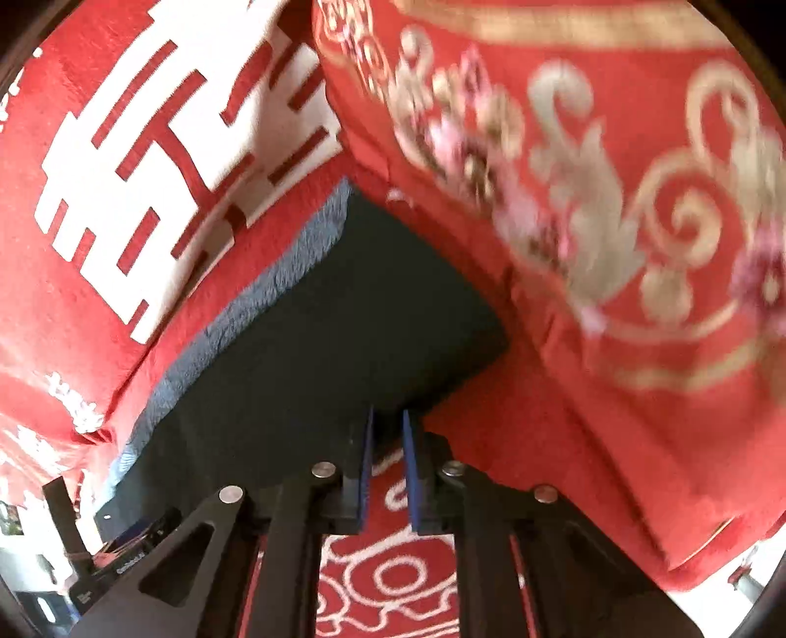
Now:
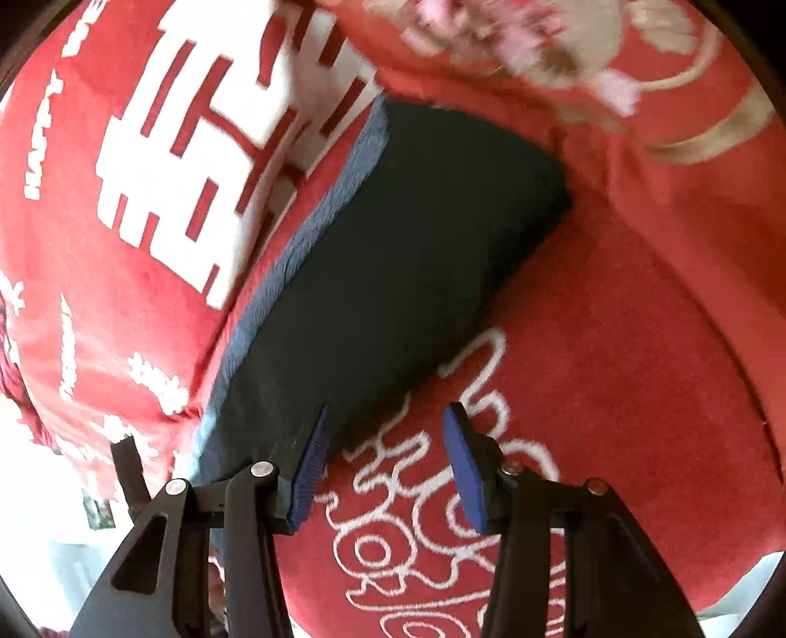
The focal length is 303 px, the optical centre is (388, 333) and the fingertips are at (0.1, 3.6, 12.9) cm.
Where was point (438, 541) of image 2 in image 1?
[368, 596]
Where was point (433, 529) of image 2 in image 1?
[363, 588]
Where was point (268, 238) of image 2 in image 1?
[200, 280]
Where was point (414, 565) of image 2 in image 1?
[347, 613]
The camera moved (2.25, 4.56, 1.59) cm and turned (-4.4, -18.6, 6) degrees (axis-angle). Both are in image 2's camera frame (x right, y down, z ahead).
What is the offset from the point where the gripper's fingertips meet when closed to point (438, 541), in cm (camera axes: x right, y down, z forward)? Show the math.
Same point in image 1: (368, 596)
Lens distortion: too large to triangulate
Depth by eye ≈ 11.4 cm
Right of the camera ≈ 2.3 cm
Down from the camera ≈ 9.6 cm
Offset = (right, down, depth) − fingertips = (2.3, 9.6, 11.4) − (0.1, 3.6, 12.9) = (2.2, 6.0, -1.5) cm
Between the fingers? no
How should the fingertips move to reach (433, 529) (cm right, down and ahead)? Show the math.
Same point in image 1: (363, 588)
Lens distortion: too large to triangulate
Depth by eye ≈ 11.8 cm
Right of the camera ≈ 2.1 cm
Down from the camera ≈ 9.1 cm
Offset = (right, down, depth) − fingertips = (2.1, 9.1, 11.8) − (0.1, 3.6, 12.9) = (2.0, 5.5, -1.1) cm
Between the fingers? no
